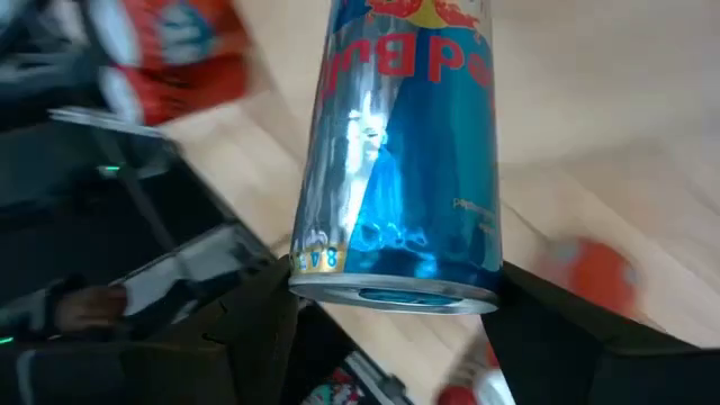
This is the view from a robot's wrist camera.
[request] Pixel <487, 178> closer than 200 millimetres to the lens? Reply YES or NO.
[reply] YES
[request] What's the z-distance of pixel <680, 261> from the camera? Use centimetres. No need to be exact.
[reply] I'd say 21 centimetres.
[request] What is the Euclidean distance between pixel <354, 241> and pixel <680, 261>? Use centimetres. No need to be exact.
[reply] Approximately 23 centimetres.
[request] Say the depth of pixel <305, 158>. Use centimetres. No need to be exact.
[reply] It's about 40 centimetres away.
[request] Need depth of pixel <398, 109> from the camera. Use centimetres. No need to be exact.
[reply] Maybe 8 centimetres.
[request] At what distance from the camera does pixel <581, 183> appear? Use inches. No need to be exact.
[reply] About 9 inches.
